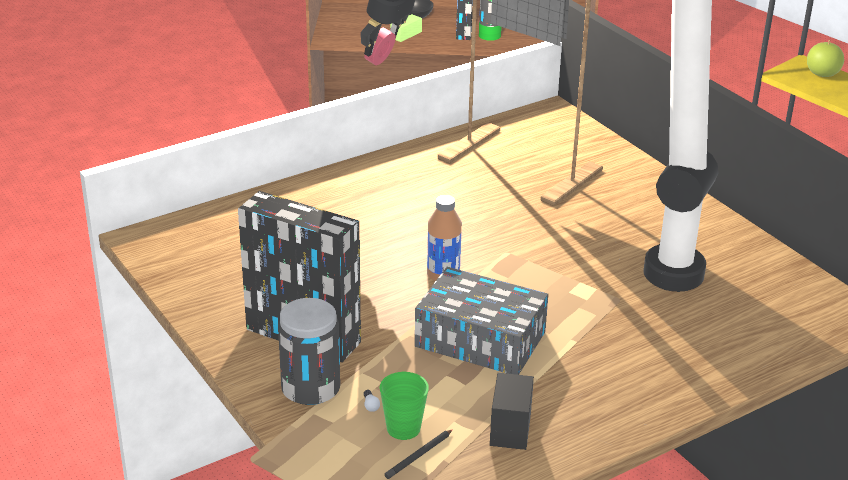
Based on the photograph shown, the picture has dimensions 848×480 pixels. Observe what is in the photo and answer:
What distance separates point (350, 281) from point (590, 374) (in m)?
0.38

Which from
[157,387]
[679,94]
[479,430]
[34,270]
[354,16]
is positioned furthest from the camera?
[354,16]

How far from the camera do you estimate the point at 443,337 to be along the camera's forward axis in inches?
79.83

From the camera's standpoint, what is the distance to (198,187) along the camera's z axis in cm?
237.2

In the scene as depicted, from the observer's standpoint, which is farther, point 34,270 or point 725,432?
point 34,270

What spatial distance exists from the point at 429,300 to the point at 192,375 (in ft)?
2.36

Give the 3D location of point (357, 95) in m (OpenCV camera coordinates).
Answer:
(-0.122, -0.264, 2.487)

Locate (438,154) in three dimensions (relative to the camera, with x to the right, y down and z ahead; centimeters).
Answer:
(2.7, -15.9, 252.6)

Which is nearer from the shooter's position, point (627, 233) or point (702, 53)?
point (702, 53)

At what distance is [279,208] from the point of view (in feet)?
6.46

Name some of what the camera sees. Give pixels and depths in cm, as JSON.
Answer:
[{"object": "jar", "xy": [309, 351], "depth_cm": 188.5}, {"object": "pen", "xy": [417, 454], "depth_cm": 185.2}]

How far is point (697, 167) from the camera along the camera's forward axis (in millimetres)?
2088

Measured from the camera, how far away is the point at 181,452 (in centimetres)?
265.6

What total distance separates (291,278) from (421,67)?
6.593 feet

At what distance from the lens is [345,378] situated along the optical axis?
199.8 cm

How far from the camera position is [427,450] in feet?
6.11

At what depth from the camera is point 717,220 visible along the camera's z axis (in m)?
2.37

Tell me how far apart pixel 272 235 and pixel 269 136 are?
0.48 m
